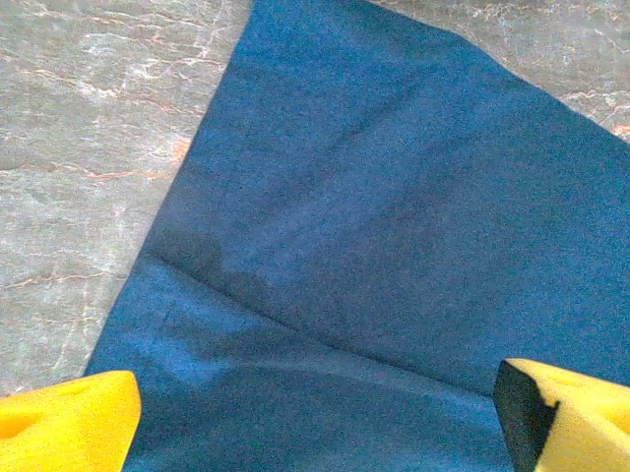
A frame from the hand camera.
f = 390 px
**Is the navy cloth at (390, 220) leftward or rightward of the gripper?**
right

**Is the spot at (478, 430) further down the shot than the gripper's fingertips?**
yes

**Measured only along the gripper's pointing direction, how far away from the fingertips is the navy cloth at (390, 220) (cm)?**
15.9

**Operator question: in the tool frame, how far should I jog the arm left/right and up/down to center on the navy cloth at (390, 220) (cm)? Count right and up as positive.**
[4.7, -2.6]

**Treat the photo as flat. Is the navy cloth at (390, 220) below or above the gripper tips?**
above

